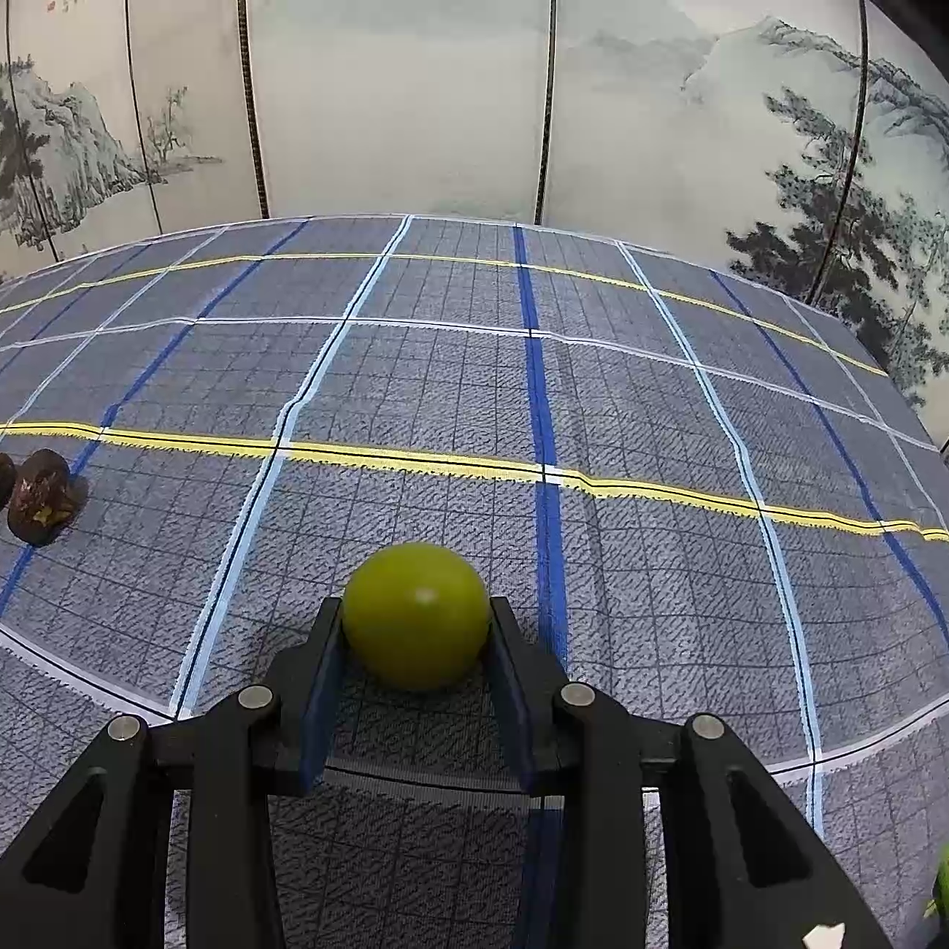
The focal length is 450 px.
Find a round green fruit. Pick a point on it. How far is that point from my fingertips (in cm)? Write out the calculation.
Where the fingertips would meet: pixel (415, 619), depth: about 12.9 cm
Round green fruit: pixel (415, 615), depth: about 9.4 cm
Forward = object depth - fingertip depth = 9.4 - 12.9 = -3.5 cm
Right of the fingertips: about 0.0 cm
Down from the fingertips: about -1.1 cm
Straight-line distance = sqrt(forward^2 + right^2 + down^2) = sqrt((-3.5)^2 + 0.0^2 + (-1.1)^2) = 3.7 cm
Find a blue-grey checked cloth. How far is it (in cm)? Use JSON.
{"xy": [490, 380], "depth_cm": 20.0}
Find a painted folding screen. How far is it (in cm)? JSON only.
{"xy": [417, 110], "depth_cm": 51.2}
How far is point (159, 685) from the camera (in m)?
0.112
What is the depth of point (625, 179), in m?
0.509
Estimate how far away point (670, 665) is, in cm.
11.3
